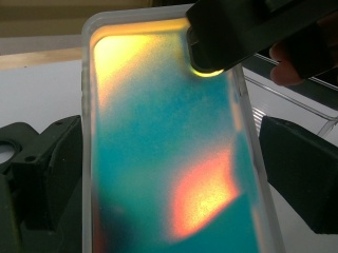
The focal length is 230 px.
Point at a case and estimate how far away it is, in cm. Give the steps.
Location: (171, 158)
Edges: (84, 129), (254, 128)
Span in pixels = sqrt((254 - 84)^2 + (129 - 128)^2) = 170 px
Real span ≈ 6.4 cm
Distance = focal length * real span / span in pixels = 230 * 6.4 / 170 = 8.7 cm
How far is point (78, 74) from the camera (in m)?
0.349
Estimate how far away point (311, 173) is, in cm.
7.3
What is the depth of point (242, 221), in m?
0.079
